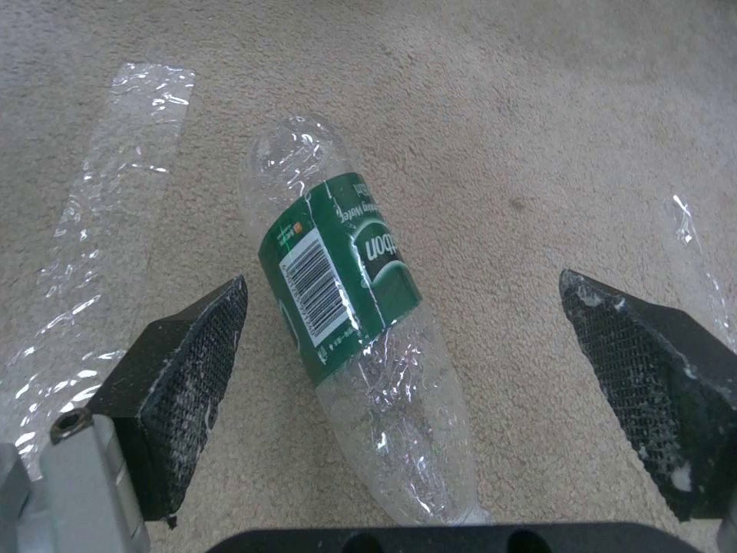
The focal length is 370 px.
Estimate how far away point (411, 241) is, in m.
0.25
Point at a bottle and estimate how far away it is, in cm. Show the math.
Position in the image: (367, 336)
Opposite edges: (302, 357), (425, 302)
Span in the image = √((425 − 302)² + (357 − 302)²) = 135 px
Physical span ≈ 5.8 cm
Distance from the camera = focal length × physical span ÷ span in the image = 370 × 5.8 ÷ 135 = 15.9 cm
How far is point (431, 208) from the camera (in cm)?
26.6
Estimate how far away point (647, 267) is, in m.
0.29
